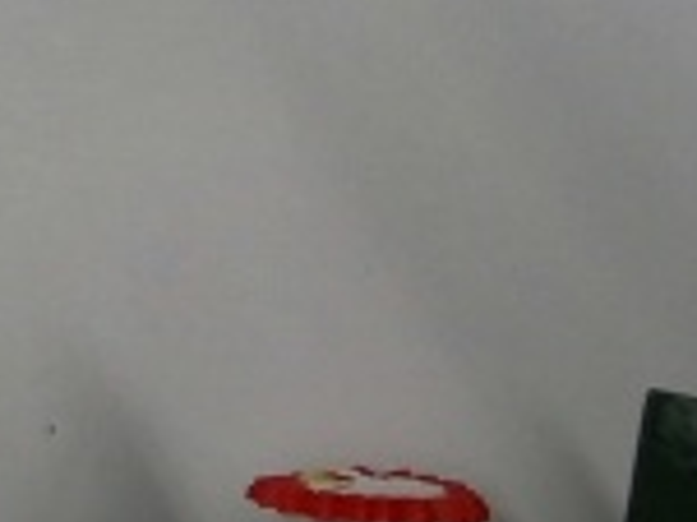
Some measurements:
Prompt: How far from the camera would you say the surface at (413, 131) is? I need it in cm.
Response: 13.5 cm.

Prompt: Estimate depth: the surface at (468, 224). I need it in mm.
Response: 129 mm.

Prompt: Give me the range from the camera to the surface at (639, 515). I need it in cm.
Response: 9.3 cm.

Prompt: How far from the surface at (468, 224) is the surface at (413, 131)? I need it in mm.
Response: 15 mm.

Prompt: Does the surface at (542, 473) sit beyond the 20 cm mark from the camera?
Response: No.

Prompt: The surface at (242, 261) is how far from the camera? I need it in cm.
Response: 12.8 cm.

